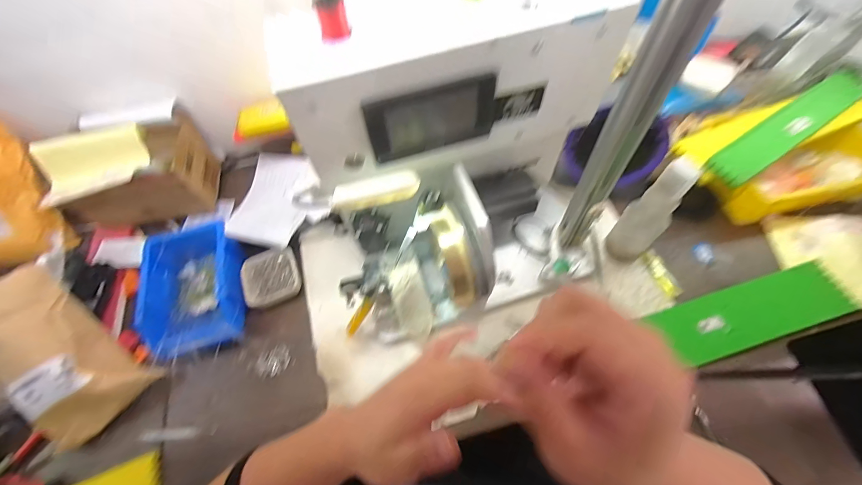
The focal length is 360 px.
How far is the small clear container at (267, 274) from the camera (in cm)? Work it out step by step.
Edges: (241, 285), (299, 270)
True size ≈ 9.6 cm
Size in pixels = √((299 − 241)² + (285 − 270)²) = 60 px
Distance from the camera = focal length × true size / size in pixels = 360 × 9.6 / 60 = 57.6 cm
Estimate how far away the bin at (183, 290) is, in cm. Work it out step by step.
Edges: (191, 227), (191, 352)
True size ≈ 19.1 cm
Size in pixels = 352 − 227 = 125 px
Distance from the camera = focal length × true size / size in pixels = 360 × 19.1 / 125 = 55.0 cm
